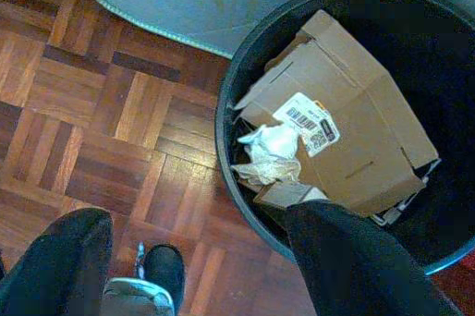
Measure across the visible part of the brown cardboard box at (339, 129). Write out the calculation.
Real span ≈ 14.8 cm
Opposite edges: (301, 168), (391, 78)
Span in pixels = sqrt((391 - 301)^2 + (168 - 78)^2) = 127 px
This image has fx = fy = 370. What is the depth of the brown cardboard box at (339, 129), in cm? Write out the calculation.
Depth = focal length * real span / span in pixels = 370 * 14.8 / 127 = 43.1 cm
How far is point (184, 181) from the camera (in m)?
0.654
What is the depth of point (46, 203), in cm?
66.3
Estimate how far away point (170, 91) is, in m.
0.659
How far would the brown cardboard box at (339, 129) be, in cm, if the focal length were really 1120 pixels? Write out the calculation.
Depth = focal length * real span / span in pixels = 1120 * 14.8 / 127 = 130.5 cm
